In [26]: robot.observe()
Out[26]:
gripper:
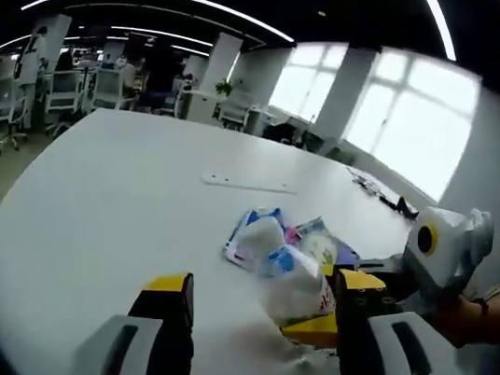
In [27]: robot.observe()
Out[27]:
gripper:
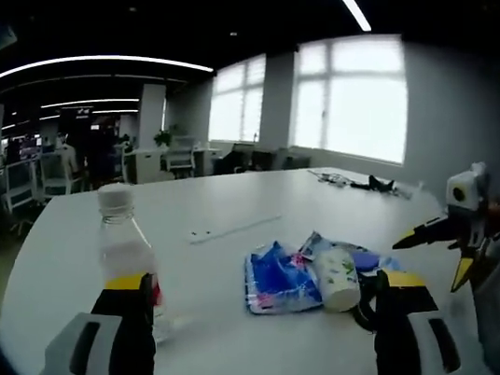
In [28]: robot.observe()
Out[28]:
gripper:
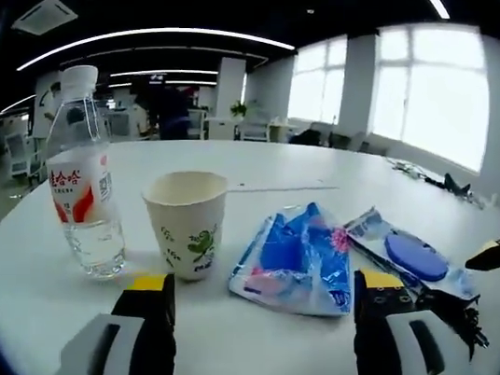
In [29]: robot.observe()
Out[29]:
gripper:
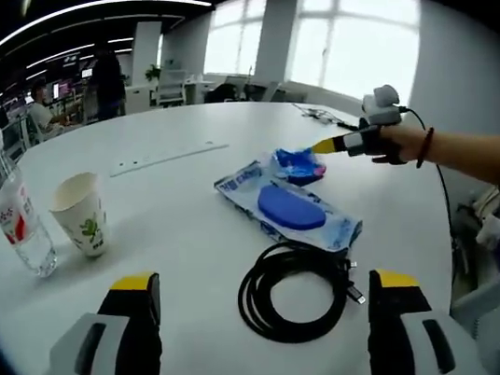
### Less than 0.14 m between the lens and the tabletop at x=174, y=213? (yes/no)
no

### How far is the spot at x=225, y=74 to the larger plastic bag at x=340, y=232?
about 3.89 m

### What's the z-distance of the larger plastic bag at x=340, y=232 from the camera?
about 0.24 m

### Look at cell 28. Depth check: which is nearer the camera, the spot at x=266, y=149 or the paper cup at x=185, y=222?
the paper cup at x=185, y=222

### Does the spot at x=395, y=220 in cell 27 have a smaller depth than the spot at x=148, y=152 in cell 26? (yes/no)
no

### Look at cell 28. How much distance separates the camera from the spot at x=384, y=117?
about 2.13 m

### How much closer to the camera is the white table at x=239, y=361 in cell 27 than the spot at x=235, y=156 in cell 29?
0.29 m

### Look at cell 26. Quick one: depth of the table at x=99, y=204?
about 0.25 m

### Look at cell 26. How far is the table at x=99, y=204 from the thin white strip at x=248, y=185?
about 0.35 m

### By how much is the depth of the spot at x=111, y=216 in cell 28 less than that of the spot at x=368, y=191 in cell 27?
0.85 m

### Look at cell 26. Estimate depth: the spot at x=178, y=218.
about 0.31 m

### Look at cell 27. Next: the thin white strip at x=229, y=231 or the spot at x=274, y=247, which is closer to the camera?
the spot at x=274, y=247

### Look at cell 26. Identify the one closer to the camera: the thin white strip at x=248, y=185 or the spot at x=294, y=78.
the thin white strip at x=248, y=185

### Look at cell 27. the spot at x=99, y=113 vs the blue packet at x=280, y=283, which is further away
the spot at x=99, y=113

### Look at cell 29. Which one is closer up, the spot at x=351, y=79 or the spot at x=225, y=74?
the spot at x=351, y=79

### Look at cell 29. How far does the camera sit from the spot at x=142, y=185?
about 0.31 m

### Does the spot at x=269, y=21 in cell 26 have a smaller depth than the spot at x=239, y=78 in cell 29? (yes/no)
no

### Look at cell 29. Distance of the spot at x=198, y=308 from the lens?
about 0.15 m

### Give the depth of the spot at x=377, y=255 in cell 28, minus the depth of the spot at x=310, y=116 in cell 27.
-2.53 m

